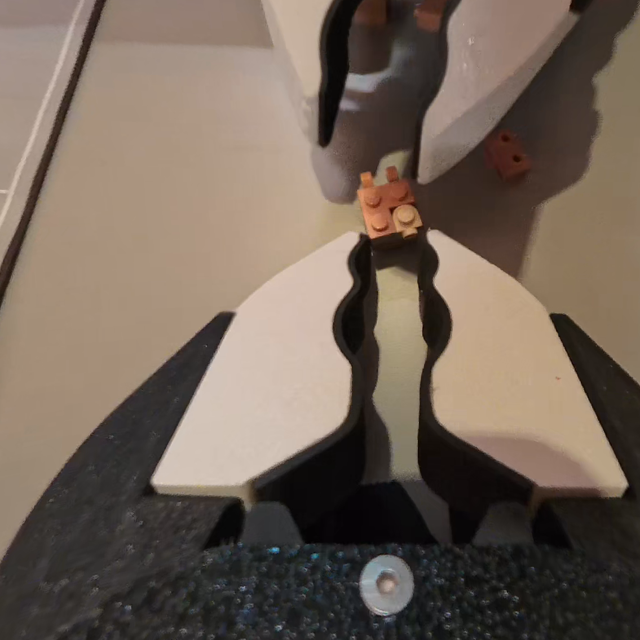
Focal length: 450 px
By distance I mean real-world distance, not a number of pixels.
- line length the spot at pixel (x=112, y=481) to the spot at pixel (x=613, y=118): 179 millimetres
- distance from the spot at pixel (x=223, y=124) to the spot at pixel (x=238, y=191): 28 millimetres
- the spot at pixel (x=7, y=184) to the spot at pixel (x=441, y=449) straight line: 176 millimetres
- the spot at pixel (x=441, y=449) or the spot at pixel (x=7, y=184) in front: the spot at pixel (x=441, y=449)
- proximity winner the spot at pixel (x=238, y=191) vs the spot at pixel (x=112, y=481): the spot at pixel (x=112, y=481)
